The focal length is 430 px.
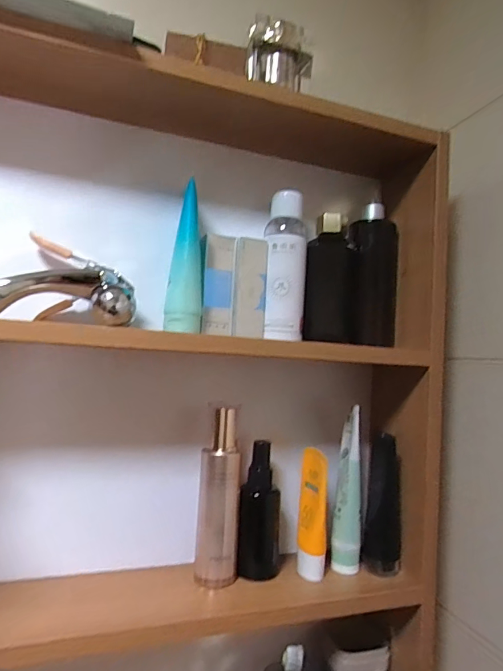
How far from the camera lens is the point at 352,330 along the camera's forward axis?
0.497 m

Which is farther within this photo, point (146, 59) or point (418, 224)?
point (418, 224)

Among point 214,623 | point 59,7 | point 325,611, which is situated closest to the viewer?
point 59,7

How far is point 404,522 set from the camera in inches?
18.71

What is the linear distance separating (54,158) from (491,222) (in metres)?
0.505

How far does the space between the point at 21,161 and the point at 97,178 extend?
0.281 ft

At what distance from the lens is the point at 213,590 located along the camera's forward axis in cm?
41.7

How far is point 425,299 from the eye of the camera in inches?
18.63

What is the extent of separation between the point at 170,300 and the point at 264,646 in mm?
404

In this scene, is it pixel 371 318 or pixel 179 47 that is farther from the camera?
pixel 371 318

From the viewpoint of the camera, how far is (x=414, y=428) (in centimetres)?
46.5

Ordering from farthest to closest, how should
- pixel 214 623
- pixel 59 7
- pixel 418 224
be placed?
1. pixel 418 224
2. pixel 214 623
3. pixel 59 7

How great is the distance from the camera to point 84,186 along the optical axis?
518 millimetres

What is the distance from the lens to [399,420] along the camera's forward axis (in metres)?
0.486

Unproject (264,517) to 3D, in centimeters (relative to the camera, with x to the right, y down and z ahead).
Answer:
(1.4, 19.0, 45.4)

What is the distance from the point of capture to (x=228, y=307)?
1.515 feet

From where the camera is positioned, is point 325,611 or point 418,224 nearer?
point 325,611

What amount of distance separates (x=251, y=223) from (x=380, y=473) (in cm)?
31.9

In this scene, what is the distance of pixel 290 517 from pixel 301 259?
29.7cm

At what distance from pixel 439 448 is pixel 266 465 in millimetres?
181

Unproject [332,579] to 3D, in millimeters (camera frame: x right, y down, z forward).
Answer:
(86, 259, 461)

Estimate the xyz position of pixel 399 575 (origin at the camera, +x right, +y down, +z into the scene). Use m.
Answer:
(0.156, 0.253, 0.458)

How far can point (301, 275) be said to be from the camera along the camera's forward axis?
481 millimetres
